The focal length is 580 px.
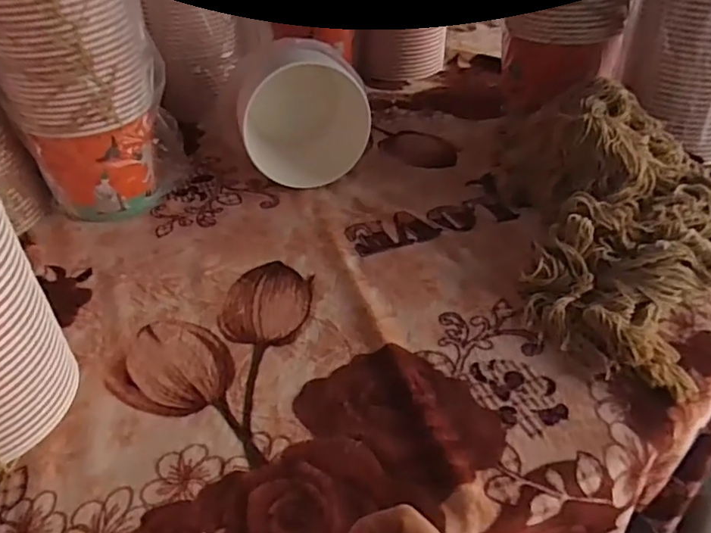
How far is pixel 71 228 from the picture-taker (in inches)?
28.77

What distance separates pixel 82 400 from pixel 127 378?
0.042 metres

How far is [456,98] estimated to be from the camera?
97.3 centimetres

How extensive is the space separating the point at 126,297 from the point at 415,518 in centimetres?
44.5

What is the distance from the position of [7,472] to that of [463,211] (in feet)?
1.775

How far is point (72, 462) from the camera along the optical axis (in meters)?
0.459

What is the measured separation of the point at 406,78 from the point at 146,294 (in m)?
0.658

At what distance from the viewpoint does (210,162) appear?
881 mm

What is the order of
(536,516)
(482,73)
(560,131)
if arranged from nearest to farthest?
(536,516) < (560,131) < (482,73)

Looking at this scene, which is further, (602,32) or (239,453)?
(602,32)

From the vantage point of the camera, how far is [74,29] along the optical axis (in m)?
0.581

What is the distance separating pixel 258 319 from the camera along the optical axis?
0.584 m

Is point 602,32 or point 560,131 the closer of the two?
point 560,131

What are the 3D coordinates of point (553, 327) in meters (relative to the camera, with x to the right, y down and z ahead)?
(0.185, 0.057, 0.555)

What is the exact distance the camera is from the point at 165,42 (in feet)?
2.797

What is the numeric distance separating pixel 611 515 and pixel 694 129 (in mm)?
517

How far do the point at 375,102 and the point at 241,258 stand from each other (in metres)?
0.446

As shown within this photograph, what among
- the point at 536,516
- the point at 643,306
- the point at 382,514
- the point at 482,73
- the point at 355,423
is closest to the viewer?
the point at 382,514

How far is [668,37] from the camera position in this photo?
71.0 centimetres

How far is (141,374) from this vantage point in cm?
53.0

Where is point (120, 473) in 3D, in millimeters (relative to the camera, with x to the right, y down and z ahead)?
(-189, 166, 452)

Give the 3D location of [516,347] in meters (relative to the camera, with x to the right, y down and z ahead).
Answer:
(0.149, 0.075, 0.547)

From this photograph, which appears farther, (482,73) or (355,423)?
(482,73)
